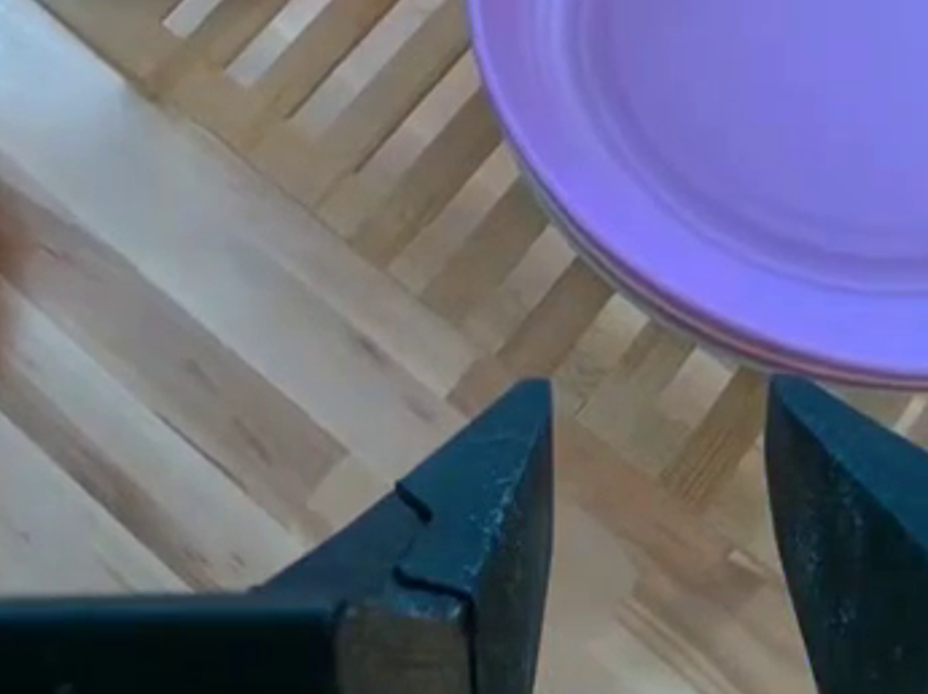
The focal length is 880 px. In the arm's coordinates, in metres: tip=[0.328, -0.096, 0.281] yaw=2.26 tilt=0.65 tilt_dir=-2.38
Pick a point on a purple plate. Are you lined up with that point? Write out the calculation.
Purple plate: pixel (888, 49)
Where the gripper would land if lowered vertically: (646, 472)
Gap right in the image ≈ 0.063 m
Gap up in the image ≈ 0.103 m
Image right, in the arm's axes = (cos(yaw), sin(yaw)) = (cos(2.26), sin(2.26)) = (-0.636, 0.772)
Image up, in the arm's axes = (-sin(yaw), cos(yaw)) = (-0.772, -0.636)
Move = gap right * image right + gap up * image up = 0.063 * (-0.636, 0.772) + 0.103 * (-0.772, -0.636) = (-0.120, -0.017) m
Goal = tip + move = (0.328, -0.096) + (-0.120, -0.017) = (0.208, -0.113) m
Distance to move = sqrt((-0.120)^2 + (-0.017)^2) = 0.121 m
Lined up (within 0.02 m)? 0.121 >= 0.02, so no
